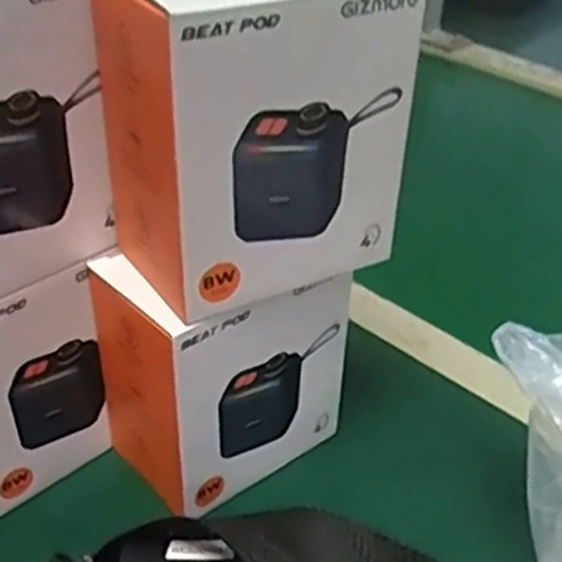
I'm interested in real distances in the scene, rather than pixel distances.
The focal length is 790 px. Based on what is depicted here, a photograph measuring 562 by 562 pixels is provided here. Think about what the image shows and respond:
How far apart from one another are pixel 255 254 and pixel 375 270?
2.345ft

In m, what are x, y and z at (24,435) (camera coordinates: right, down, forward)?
(-0.114, 0.069, 0.347)

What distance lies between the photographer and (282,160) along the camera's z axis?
28.1 cm

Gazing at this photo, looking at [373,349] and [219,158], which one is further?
[373,349]

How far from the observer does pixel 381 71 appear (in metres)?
0.284

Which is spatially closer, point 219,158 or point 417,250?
point 219,158

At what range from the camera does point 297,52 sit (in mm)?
264

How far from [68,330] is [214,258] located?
91 millimetres

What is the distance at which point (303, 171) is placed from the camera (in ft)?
0.949

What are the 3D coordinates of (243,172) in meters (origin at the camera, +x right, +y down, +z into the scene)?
(-0.013, -0.036, 0.273)

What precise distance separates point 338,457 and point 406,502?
1.73 inches

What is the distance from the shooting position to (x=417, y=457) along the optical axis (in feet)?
1.390

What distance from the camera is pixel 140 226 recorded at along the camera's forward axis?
0.314 meters

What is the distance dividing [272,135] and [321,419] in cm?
16.9

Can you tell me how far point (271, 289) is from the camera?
1.022ft

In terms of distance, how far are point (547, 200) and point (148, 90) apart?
0.727 meters

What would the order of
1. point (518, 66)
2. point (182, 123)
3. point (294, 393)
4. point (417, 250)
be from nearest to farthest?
point (182, 123), point (294, 393), point (518, 66), point (417, 250)

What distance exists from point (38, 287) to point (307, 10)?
0.493ft

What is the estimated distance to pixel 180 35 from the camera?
237mm

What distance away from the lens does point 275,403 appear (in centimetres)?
35.8

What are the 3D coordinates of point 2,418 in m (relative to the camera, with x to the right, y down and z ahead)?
(-0.119, 0.058, 0.333)

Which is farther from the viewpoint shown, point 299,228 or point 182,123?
point 299,228

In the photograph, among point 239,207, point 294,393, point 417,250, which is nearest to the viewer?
point 239,207
